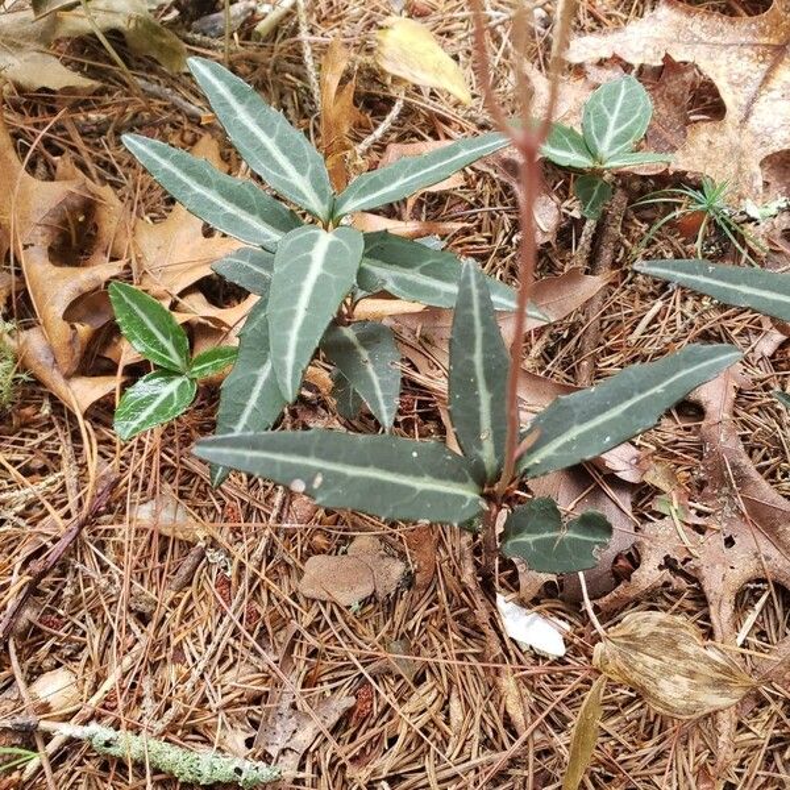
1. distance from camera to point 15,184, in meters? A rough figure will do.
roughly 0.30 m
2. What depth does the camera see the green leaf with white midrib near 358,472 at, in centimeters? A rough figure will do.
roughly 22 cm
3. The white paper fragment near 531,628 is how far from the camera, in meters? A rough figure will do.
roughly 0.25 m
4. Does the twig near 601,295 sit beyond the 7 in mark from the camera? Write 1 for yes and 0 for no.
1
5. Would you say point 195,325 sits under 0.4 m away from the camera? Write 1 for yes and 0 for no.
1
